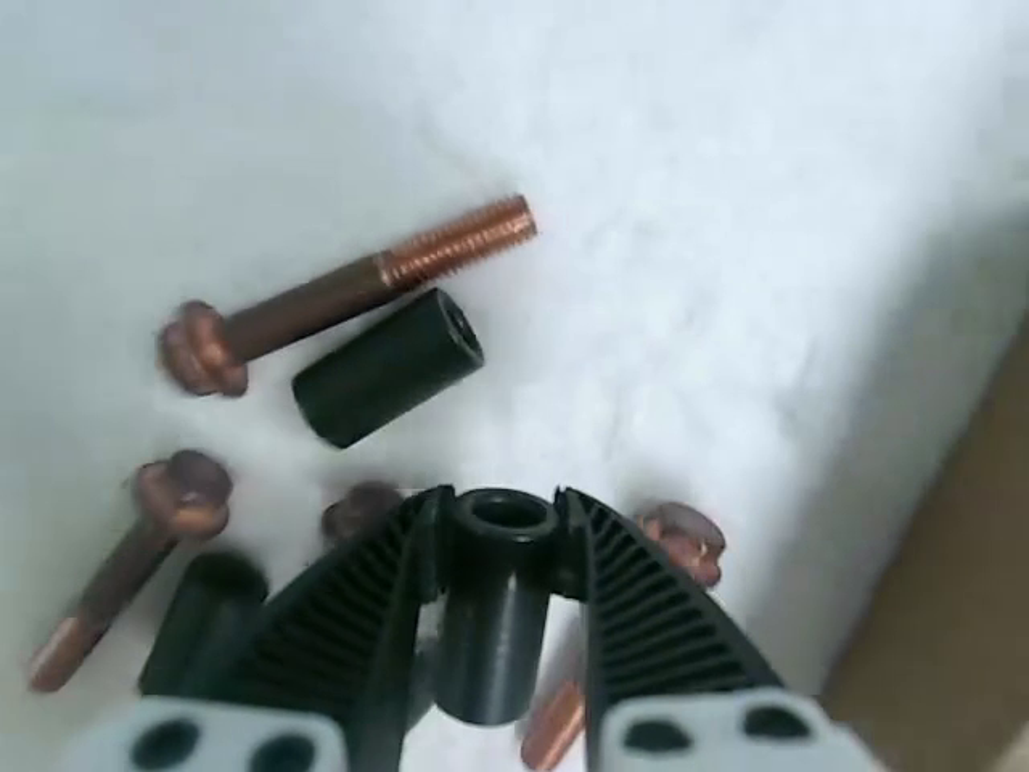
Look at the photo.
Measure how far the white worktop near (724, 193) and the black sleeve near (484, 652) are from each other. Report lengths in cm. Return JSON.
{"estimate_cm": 9.4}
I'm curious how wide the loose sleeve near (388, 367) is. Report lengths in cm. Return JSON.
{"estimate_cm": 1.7}
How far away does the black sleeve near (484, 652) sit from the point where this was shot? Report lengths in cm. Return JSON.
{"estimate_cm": 12.2}
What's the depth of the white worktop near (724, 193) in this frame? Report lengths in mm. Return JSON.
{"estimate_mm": 138}
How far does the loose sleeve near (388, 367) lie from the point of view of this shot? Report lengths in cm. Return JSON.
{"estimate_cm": 13.5}
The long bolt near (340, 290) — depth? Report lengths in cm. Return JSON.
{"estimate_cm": 13.6}
